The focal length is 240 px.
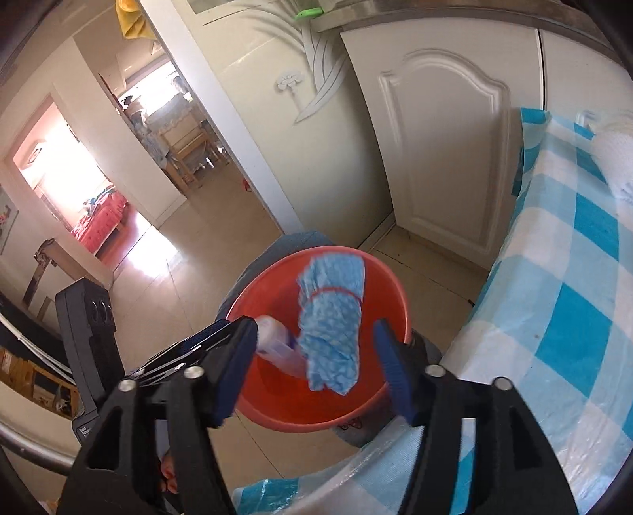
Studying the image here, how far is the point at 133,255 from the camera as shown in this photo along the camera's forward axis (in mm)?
1989

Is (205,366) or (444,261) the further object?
(444,261)

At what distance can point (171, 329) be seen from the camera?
110.8 centimetres

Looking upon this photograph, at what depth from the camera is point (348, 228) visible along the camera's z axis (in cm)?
79.3

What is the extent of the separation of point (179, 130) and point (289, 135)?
191.7cm

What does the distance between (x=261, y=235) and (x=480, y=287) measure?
1050 mm

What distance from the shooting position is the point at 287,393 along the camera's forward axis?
0.966 ft

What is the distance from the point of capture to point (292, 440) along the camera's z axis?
1.980 feet

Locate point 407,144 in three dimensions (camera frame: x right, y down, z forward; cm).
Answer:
(21.2, -27.9, 50.4)

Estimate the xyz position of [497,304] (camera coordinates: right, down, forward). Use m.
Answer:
(0.106, 0.025, 0.114)

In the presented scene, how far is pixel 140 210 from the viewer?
1.891 metres

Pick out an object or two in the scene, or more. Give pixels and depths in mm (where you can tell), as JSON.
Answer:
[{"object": "checked cloth", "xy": [561, 300]}, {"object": "red band", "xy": [335, 289]}, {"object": "red bin", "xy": [384, 297], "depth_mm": 274}]

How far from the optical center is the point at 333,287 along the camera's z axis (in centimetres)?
21.5

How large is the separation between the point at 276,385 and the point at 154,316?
1350mm

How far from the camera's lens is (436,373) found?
73 millimetres

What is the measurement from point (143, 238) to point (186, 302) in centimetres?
156.2

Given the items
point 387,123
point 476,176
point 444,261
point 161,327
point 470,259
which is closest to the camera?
point 476,176

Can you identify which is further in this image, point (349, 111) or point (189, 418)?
point (349, 111)
